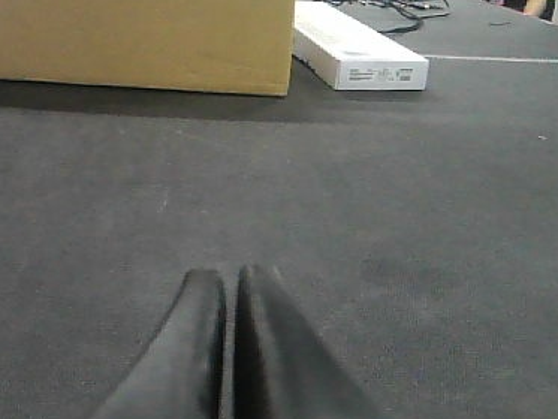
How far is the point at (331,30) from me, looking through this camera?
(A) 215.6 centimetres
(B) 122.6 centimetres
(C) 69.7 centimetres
(B) 122.6 centimetres
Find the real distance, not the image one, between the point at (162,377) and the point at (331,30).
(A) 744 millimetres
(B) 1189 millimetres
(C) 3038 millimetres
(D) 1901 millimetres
(B) 1189 millimetres
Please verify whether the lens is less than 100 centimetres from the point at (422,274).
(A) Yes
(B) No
(A) Yes
